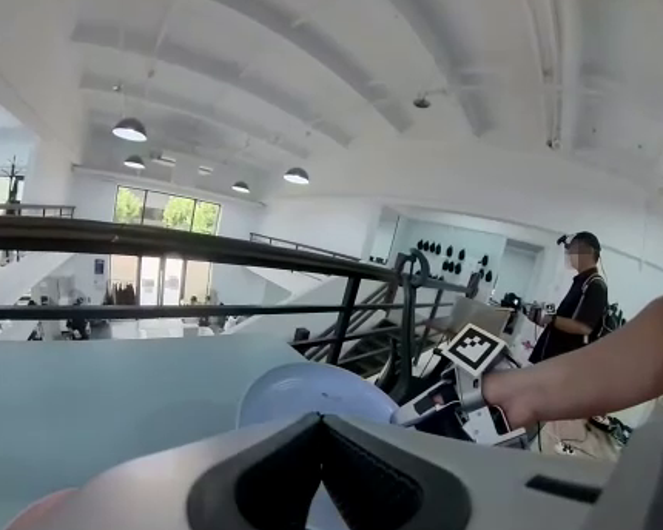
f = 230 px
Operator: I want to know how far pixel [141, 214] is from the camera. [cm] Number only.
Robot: 518.9
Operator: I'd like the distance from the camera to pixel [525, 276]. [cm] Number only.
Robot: 450.6
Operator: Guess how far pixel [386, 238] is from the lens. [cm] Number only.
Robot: 602.6
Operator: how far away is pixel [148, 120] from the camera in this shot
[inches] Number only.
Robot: 162.1
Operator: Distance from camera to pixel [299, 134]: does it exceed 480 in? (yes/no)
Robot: No.
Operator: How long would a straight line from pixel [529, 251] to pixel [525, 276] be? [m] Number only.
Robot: 0.567
